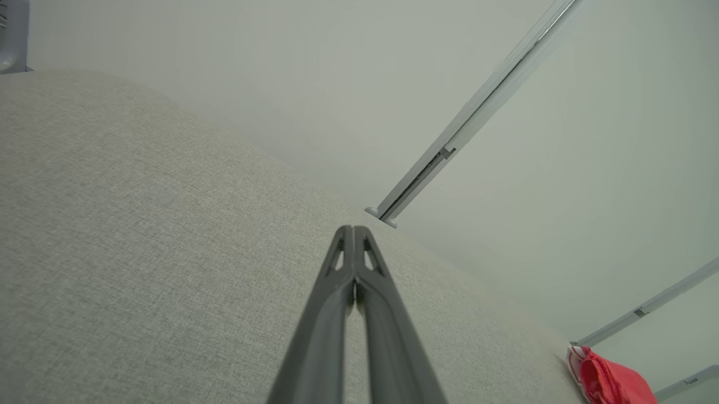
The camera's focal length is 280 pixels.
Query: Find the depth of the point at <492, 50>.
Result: I'd estimate 23.6in.
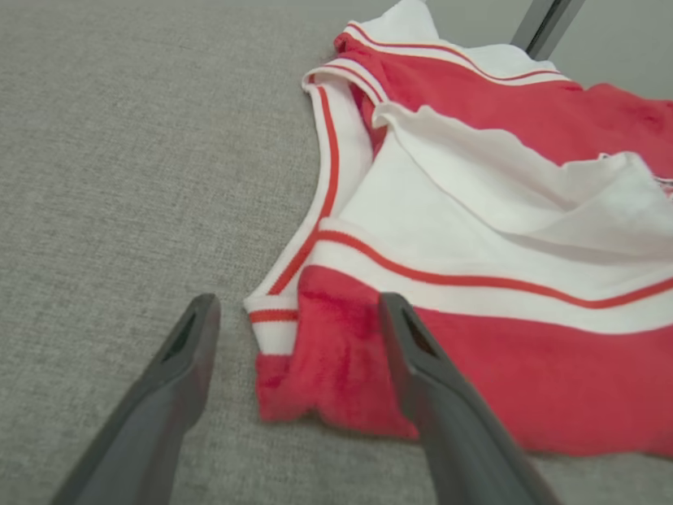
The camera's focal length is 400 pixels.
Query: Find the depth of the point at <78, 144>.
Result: I'd estimate 5.7in.
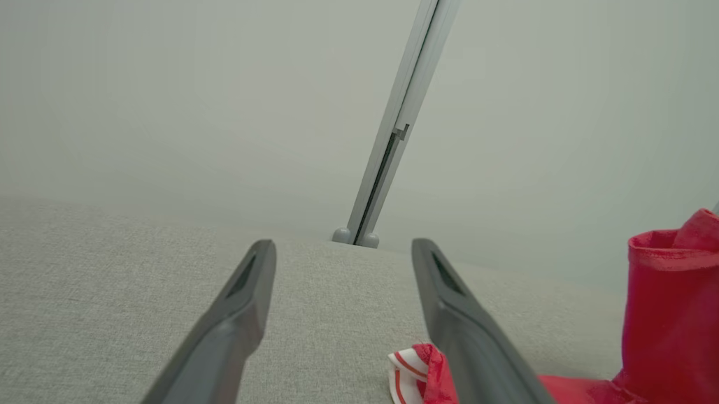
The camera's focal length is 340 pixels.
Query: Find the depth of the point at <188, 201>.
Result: I'd estimate 27.3in.
